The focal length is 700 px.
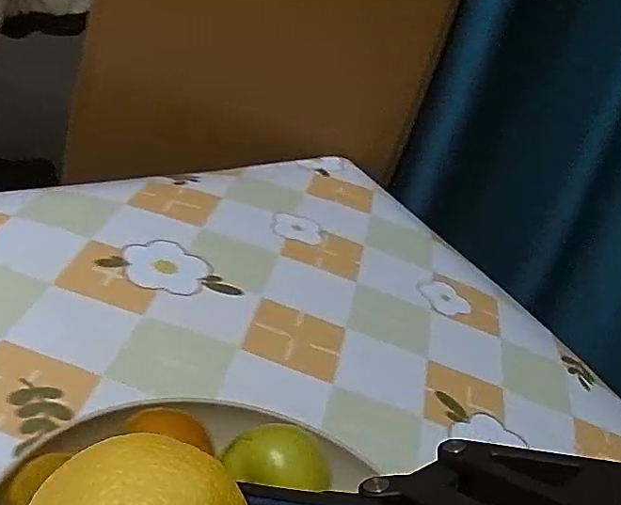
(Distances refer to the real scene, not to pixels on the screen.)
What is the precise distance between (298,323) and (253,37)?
29.7cm

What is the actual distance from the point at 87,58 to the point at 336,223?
263mm

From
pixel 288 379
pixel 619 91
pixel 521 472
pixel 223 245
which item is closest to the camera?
pixel 521 472

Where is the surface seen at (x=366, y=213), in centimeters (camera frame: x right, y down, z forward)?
(4.6, -3.1, 56.9)

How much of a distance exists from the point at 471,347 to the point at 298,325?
12.5 cm

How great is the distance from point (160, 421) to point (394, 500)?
12.1 centimetres

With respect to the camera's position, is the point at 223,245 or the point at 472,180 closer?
the point at 223,245

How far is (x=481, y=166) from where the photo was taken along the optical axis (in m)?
0.66

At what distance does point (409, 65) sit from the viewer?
63.7 centimetres

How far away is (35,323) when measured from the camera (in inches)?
13.34

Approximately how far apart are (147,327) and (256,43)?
32.9 cm

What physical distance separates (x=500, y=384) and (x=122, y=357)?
0.780 feet

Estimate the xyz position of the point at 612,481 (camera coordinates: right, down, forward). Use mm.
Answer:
(78, 52, 158)

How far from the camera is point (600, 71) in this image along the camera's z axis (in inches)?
22.52

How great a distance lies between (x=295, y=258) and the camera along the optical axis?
1.550ft

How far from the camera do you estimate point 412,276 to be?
50.7 cm

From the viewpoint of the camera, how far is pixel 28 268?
373 millimetres

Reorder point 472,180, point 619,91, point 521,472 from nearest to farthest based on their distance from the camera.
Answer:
1. point 521,472
2. point 619,91
3. point 472,180

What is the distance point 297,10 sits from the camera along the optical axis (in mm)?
591

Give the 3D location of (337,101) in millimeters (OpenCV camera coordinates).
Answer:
(29, -140, 646)

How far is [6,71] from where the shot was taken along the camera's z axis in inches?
41.89

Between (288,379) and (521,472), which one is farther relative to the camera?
(288,379)
